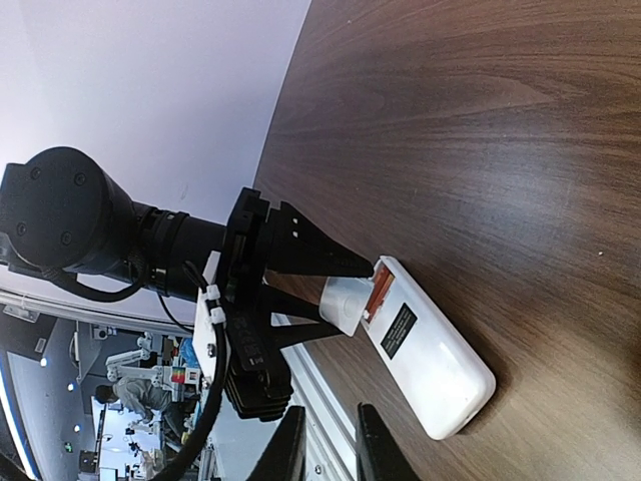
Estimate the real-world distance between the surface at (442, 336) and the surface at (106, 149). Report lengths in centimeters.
Close to 73.3 cm.
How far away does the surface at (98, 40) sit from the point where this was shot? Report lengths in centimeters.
53.4 cm, roughly.
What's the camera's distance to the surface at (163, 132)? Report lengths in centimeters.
Maybe 65.1 cm.
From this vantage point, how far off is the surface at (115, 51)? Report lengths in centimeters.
55.8 cm or so.
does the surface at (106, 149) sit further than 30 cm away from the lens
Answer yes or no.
yes
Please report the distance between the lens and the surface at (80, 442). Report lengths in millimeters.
It's 2915 mm away.
